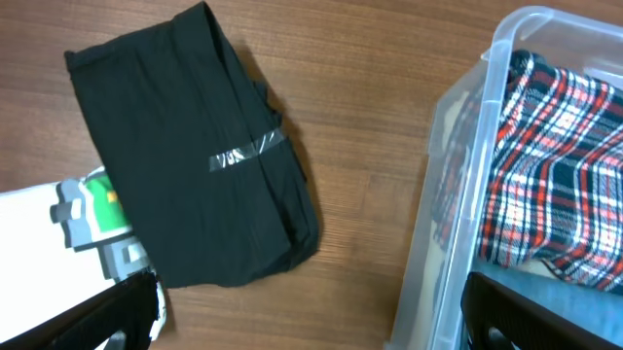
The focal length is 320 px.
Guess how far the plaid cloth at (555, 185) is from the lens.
26.5 cm from the camera.
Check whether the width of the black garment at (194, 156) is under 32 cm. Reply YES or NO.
YES
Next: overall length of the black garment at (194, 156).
24.7 cm end to end.
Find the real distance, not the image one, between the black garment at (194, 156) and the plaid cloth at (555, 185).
Approximately 31.5 cm.
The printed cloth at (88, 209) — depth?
29.1 cm or so.
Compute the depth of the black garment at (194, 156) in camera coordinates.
28.6 cm or so.
